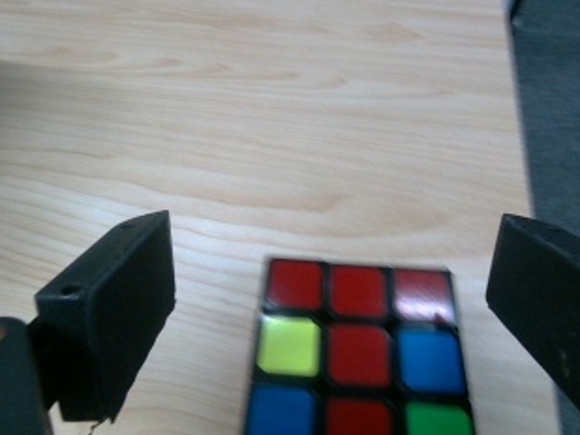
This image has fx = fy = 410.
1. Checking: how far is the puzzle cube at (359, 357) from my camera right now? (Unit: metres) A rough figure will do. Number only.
0.11
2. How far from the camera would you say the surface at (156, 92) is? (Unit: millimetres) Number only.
267
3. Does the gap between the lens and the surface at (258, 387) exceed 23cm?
no
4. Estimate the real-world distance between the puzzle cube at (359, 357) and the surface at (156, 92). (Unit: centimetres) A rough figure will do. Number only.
23
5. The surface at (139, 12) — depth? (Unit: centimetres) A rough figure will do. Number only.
33
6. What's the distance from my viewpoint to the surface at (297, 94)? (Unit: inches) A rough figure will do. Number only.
10
